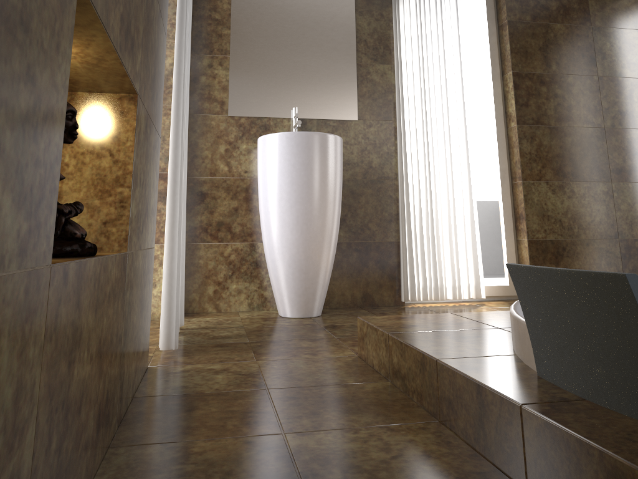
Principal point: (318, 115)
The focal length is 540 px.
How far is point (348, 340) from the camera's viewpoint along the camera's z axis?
6.74 ft

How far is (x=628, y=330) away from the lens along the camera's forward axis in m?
0.78

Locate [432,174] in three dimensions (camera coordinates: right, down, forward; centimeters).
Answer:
(68, 35, 321)

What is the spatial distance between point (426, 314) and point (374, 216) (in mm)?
1293

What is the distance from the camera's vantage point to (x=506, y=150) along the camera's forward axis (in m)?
3.52

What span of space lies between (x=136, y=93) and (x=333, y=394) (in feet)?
2.90

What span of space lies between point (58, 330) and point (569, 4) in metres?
3.83

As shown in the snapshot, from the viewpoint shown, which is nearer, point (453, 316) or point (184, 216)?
point (453, 316)

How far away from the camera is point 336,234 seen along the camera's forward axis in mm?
2736

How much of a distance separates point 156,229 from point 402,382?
1674 mm

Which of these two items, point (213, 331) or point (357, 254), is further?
point (357, 254)

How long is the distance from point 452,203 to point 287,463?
7.90 feet

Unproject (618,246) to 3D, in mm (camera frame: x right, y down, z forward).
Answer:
(1888, 821, 3389)

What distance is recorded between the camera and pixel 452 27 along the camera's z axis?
349cm

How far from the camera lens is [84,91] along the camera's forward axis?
1220 mm

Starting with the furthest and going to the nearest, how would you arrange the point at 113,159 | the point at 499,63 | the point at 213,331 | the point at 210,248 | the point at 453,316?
the point at 499,63
the point at 210,248
the point at 213,331
the point at 453,316
the point at 113,159

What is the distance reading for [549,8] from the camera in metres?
3.68

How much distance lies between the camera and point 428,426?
1.11 meters

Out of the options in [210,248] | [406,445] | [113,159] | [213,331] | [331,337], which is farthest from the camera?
[210,248]

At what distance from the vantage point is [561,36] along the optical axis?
365cm

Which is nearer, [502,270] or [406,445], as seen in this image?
[406,445]

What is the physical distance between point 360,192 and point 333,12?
1.12m

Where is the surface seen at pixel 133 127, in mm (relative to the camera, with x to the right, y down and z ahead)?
(-426, 27, 1232)
